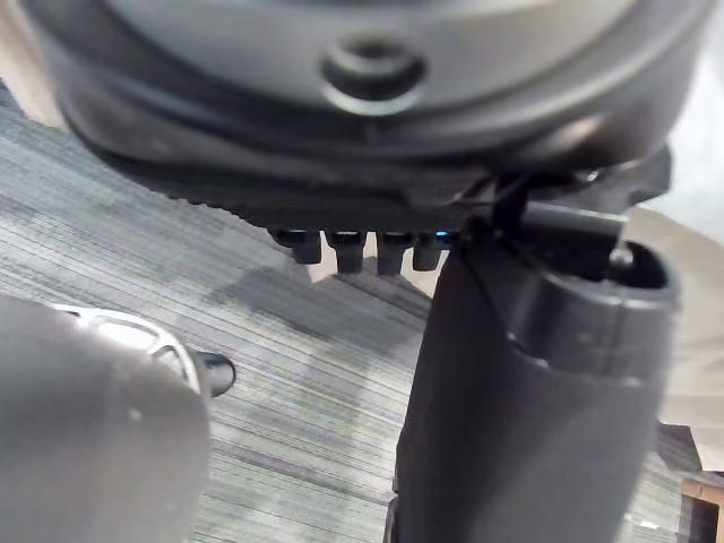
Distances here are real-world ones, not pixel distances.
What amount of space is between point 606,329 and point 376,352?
600mm

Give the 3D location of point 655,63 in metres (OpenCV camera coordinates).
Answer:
(0.035, -0.029, 0.042)

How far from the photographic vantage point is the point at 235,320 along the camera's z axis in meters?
0.557

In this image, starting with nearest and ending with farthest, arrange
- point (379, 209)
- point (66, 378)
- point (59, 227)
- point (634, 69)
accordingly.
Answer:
point (634, 69)
point (379, 209)
point (66, 378)
point (59, 227)

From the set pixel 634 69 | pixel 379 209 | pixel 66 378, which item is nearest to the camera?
pixel 634 69

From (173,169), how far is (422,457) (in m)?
0.067

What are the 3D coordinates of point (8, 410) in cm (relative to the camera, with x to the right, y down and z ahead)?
(-11.8, 3.8, 10.6)

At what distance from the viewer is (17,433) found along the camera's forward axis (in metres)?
0.107

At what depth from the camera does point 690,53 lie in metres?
0.042

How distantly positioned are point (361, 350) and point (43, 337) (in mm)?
509

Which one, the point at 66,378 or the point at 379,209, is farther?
the point at 66,378

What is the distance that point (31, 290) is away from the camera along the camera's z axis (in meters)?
0.481

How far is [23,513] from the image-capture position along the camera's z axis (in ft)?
0.344

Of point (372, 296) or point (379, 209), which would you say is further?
point (372, 296)

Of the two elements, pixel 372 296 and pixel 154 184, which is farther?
pixel 372 296

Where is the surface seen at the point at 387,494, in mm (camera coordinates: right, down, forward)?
(19, 372, 621)

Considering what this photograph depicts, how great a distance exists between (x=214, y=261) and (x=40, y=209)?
247mm

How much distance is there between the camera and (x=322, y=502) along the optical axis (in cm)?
58.3

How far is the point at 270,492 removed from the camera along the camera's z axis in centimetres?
55.7

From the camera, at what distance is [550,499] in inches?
1.89

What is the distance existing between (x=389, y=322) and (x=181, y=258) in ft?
1.210

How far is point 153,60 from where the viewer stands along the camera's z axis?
43 millimetres

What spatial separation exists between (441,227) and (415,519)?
5.9 centimetres
